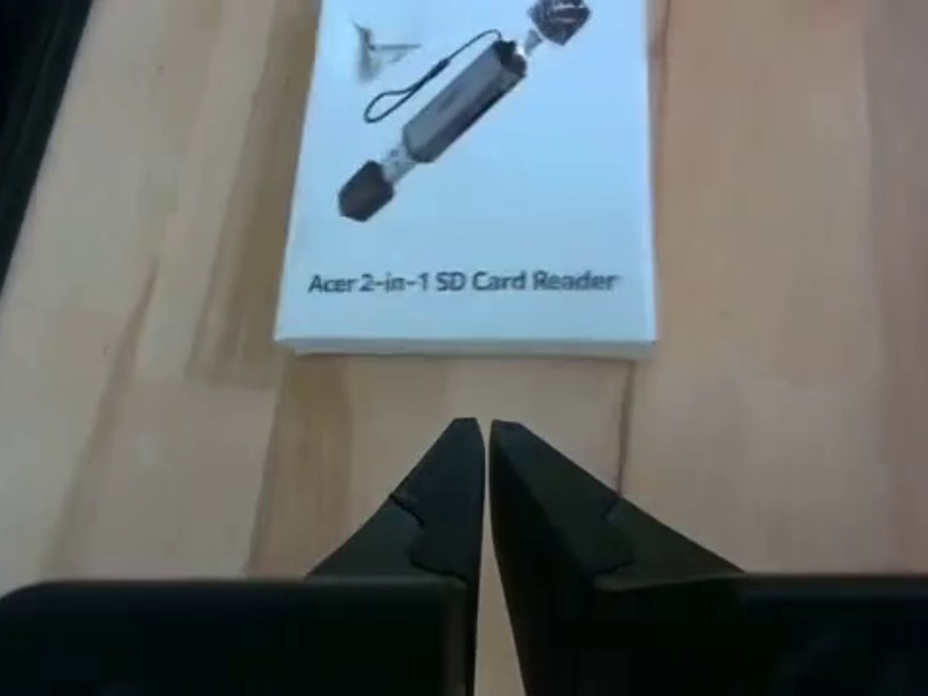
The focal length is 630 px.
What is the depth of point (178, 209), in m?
0.18
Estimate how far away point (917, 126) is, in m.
0.14
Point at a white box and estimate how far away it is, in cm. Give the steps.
Position in the image: (497, 263)
Endpoints: (296, 177), (648, 177)
Apparent size = 648 - 296 = 352 px
True size: about 8.4 cm
Depth = focal length * true size / apparent size = 630 * 8.4 / 352 = 15.0 cm
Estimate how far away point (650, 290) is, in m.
0.13
